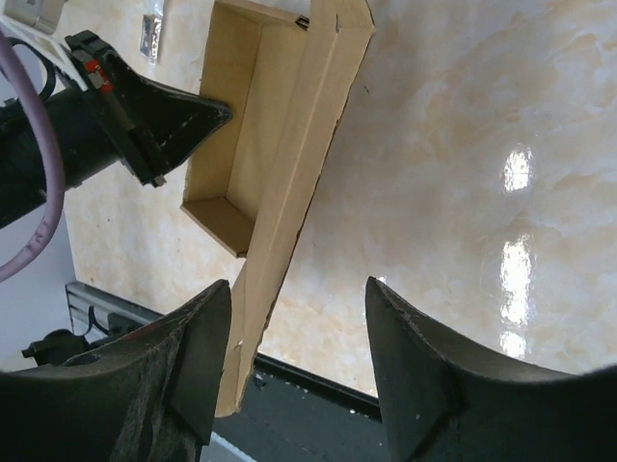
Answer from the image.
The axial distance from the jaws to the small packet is 35.8cm.
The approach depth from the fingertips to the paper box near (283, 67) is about 22.5cm.
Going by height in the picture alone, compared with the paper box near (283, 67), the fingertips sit lower.
